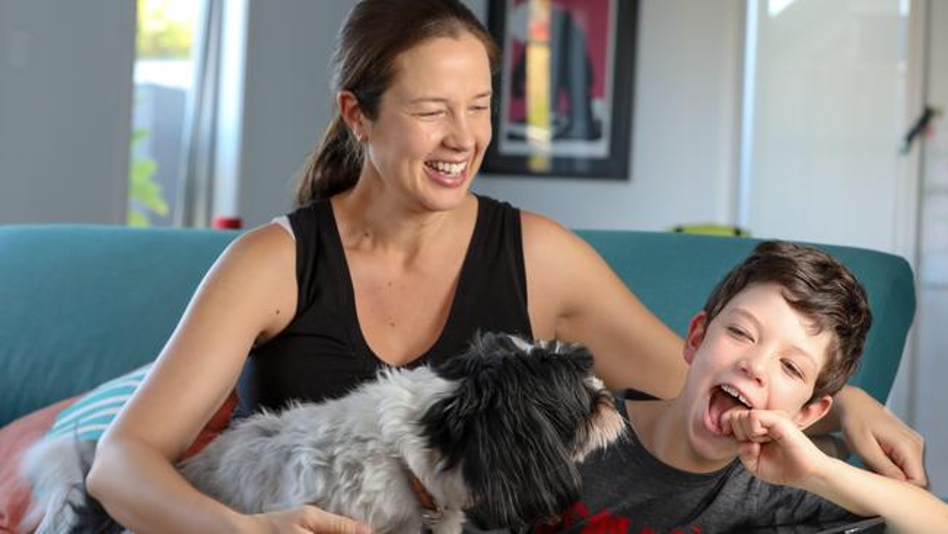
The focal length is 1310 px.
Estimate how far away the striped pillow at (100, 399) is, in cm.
242.2
